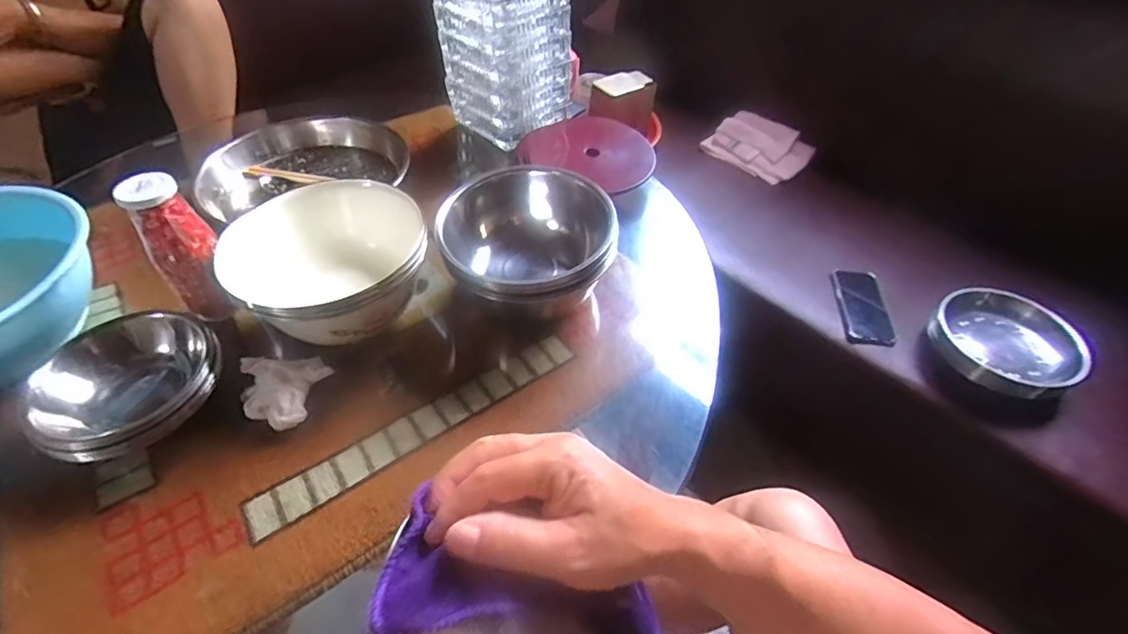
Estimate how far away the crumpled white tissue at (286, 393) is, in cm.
51.9
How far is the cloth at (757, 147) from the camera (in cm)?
122.1
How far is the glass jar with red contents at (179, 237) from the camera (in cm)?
53.9
